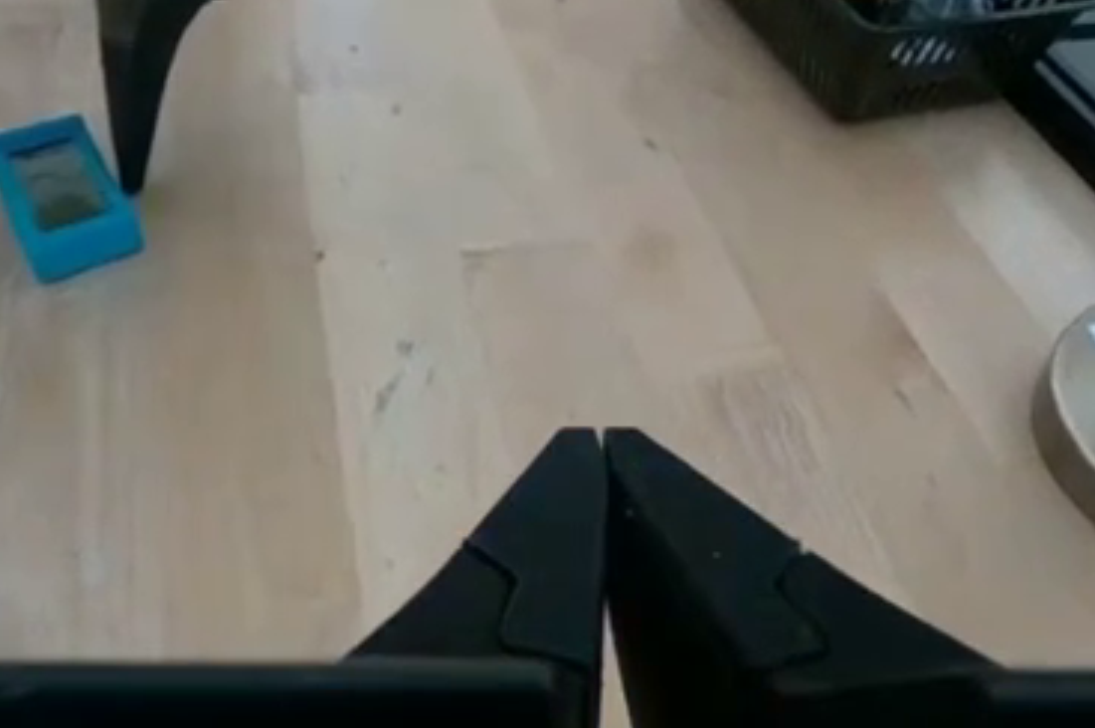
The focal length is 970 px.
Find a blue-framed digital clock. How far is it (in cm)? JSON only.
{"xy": [64, 201], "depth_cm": 31.6}
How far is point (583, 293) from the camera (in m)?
0.32
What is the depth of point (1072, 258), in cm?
35.3
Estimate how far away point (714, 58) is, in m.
0.43
